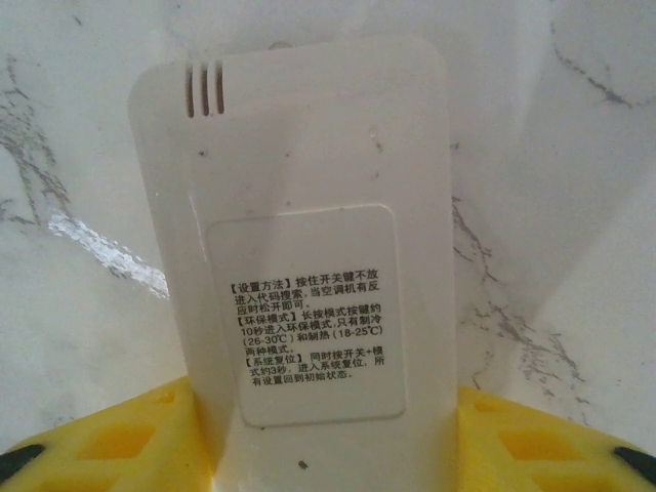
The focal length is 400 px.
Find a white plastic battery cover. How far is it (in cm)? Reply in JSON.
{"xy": [297, 168], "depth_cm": 6.4}
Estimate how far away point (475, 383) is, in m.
0.095
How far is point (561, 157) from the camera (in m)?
0.081
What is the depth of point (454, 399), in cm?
7.7
